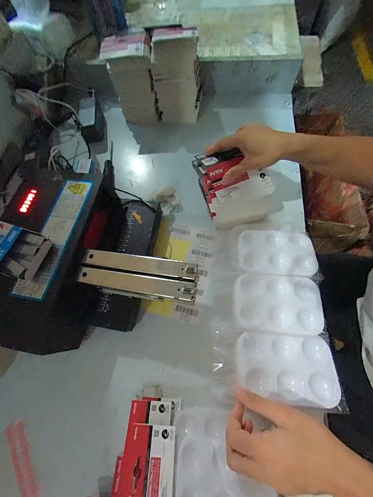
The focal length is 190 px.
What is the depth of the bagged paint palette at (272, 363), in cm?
27.5
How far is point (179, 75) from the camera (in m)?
0.47
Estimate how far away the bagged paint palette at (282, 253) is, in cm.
33.4
